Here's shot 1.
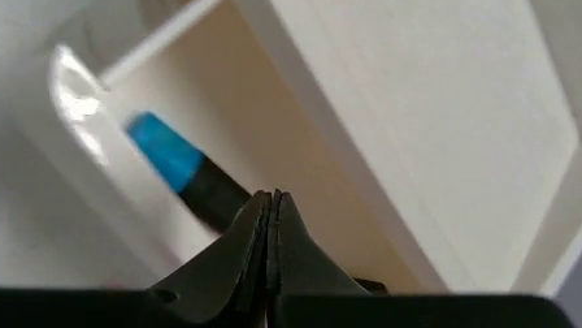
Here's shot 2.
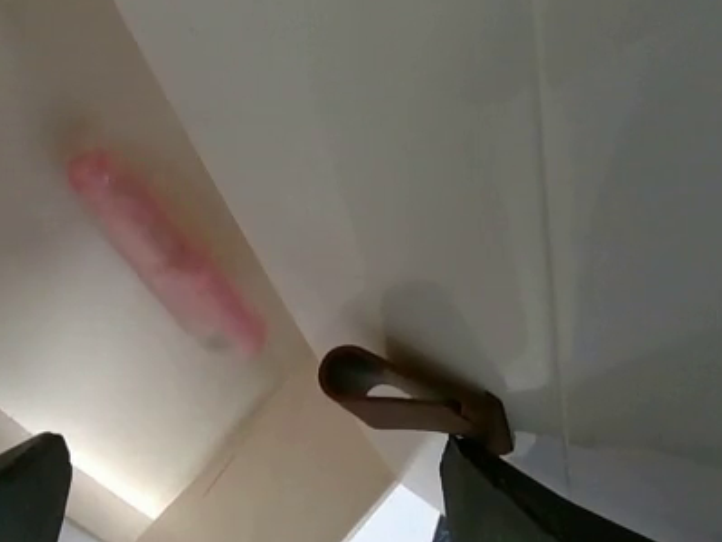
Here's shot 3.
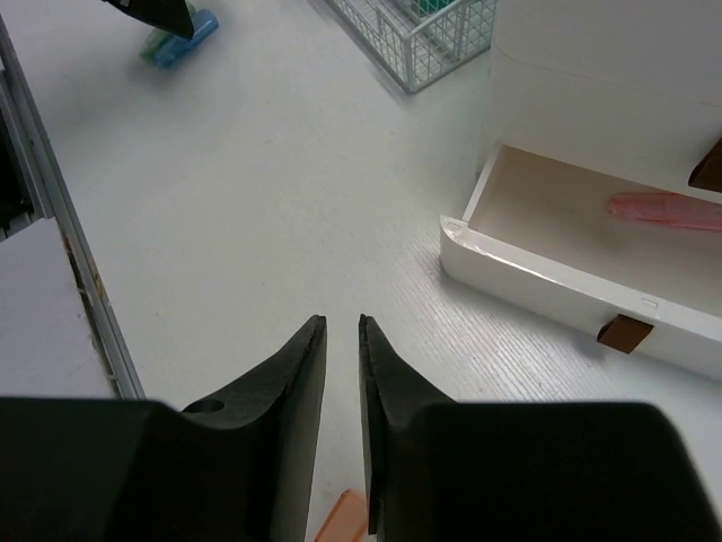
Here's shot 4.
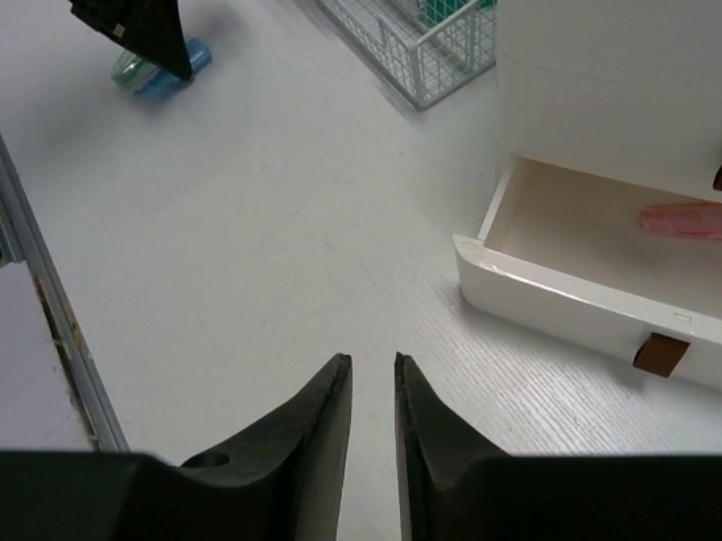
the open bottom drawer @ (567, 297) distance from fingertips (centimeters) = 17.8
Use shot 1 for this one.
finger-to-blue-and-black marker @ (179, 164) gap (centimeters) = 9.9
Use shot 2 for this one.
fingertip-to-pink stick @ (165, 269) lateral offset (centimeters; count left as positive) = 3.3
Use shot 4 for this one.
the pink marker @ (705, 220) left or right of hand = right
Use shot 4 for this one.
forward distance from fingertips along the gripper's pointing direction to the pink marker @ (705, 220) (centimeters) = 18.6
